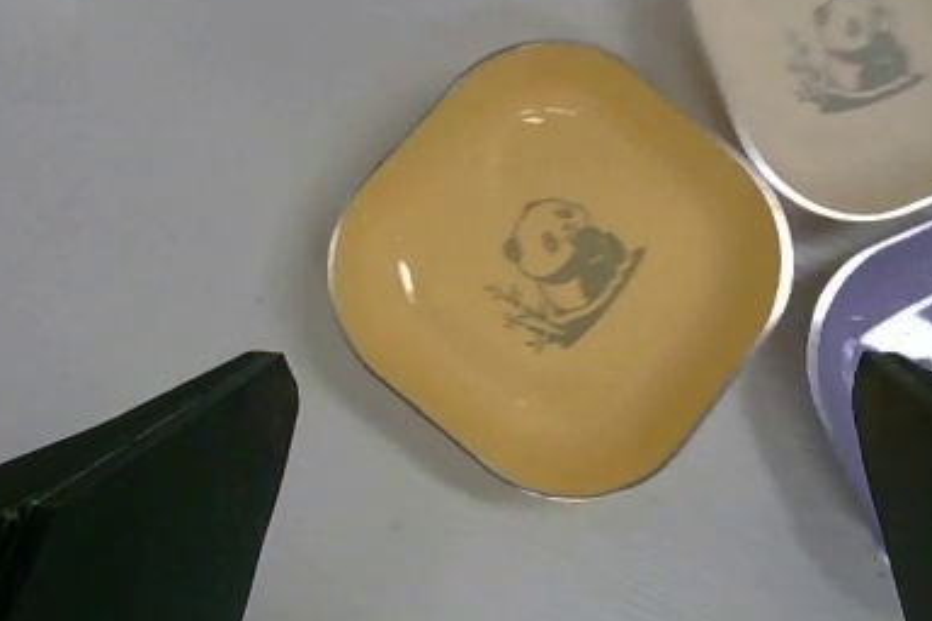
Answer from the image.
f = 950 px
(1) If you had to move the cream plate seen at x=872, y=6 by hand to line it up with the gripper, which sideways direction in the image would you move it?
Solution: Left
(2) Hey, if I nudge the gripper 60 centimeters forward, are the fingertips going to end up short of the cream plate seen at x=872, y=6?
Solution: No
